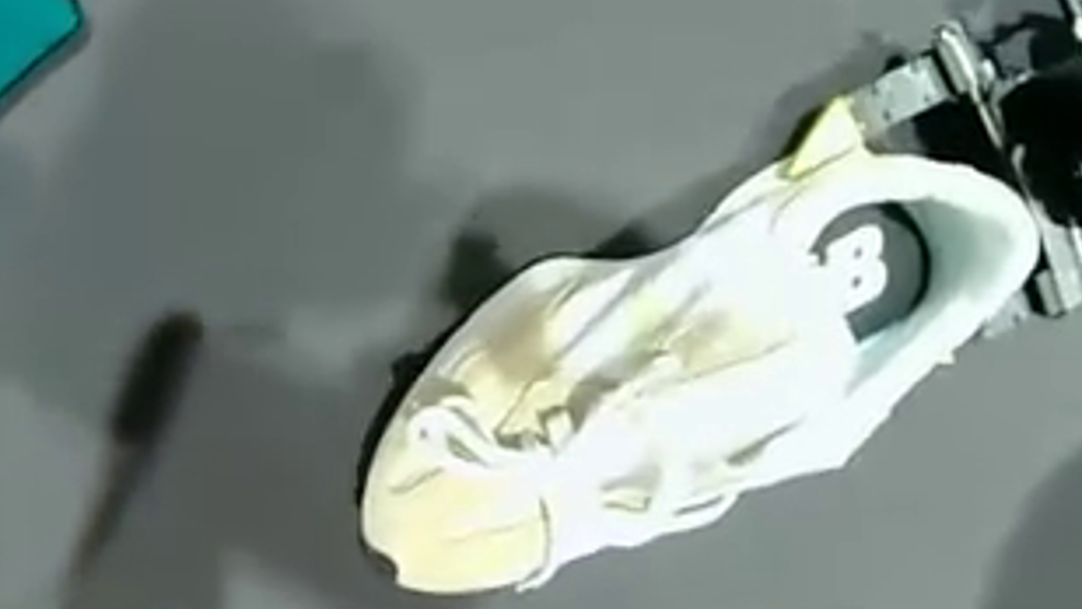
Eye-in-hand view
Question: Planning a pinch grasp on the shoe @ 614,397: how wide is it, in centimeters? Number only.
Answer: 9.3

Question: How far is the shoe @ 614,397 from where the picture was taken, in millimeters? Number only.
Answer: 251

